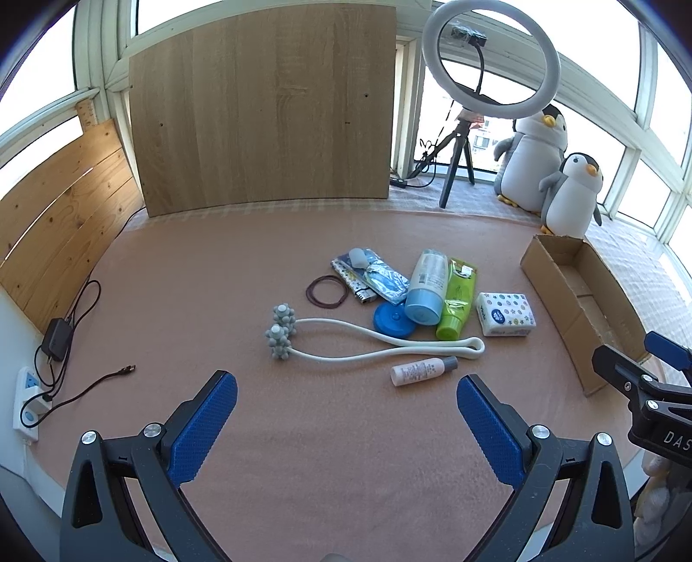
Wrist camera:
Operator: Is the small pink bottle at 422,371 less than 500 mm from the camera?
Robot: Yes
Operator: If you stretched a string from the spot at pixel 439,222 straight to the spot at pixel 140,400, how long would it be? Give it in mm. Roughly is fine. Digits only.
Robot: 538
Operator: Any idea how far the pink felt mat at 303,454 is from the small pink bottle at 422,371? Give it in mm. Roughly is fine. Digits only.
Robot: 141
